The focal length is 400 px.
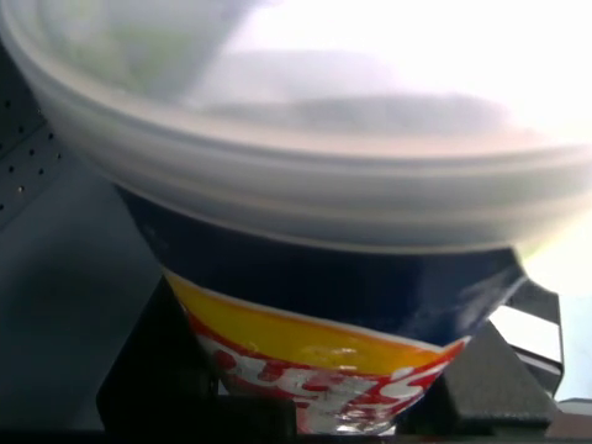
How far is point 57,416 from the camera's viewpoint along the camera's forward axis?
24.3 centimetres

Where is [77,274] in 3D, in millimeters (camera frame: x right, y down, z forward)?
(-175, 42, 308)

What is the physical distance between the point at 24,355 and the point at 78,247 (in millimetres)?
96

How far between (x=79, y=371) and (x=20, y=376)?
0.124 ft

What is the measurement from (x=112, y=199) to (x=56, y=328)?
0.440ft

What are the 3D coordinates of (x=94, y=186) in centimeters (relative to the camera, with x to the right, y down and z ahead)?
(-19.5, -3.4, 37.6)

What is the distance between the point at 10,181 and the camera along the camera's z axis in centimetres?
32.9

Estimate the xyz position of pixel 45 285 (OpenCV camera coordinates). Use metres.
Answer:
(-0.195, 0.049, 0.297)

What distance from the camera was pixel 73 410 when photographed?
249 mm

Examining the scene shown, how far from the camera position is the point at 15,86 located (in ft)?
1.023

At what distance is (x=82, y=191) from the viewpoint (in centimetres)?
37.0

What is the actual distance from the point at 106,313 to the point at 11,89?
19.9cm

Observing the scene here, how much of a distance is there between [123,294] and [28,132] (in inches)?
6.72

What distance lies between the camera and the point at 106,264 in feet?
1.047

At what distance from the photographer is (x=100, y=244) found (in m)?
0.331

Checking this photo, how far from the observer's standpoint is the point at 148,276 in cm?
32.1

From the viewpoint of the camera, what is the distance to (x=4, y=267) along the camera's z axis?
11.86 inches
